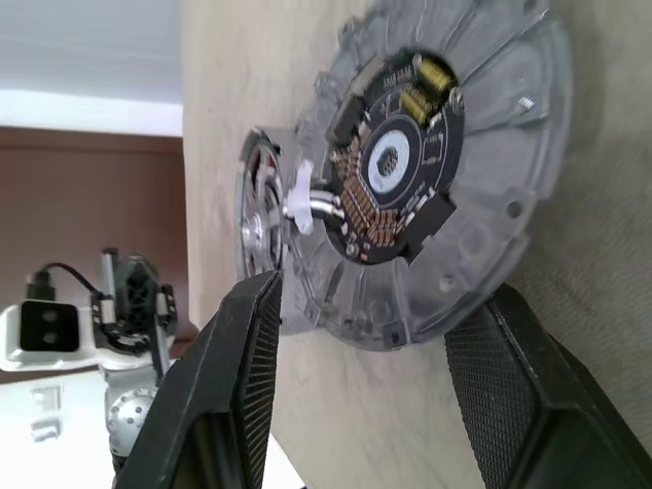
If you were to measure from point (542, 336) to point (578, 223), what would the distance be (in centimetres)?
2.5

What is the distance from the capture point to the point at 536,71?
67 mm

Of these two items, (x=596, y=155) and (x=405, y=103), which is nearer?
(x=596, y=155)

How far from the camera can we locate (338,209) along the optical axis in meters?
0.122

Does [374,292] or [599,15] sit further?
[374,292]

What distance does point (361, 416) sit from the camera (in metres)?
0.155

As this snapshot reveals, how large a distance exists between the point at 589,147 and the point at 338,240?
2.55 inches

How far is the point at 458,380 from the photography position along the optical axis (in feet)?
0.278

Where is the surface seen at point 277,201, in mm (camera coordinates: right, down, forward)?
(-18, -16, 153)

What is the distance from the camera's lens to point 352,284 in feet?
0.349

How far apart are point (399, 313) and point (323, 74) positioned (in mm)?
87

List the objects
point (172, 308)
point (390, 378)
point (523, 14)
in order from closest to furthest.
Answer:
point (523, 14) < point (390, 378) < point (172, 308)

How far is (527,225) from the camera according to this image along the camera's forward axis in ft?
0.215

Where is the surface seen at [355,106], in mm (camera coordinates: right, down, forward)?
(9, -41, 118)

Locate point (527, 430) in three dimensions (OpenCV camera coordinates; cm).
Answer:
(3.1, 2.9, 6.2)

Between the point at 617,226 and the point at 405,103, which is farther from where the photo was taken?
the point at 405,103

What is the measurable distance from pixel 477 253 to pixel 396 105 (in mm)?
48

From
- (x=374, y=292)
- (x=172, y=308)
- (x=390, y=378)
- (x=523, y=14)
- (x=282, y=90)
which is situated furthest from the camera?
(x=172, y=308)

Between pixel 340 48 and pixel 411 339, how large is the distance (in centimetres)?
9.2

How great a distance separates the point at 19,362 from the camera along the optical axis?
0.269 meters

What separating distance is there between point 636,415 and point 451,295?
38 millimetres

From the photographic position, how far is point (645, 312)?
0.069 meters

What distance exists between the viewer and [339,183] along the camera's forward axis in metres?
0.124
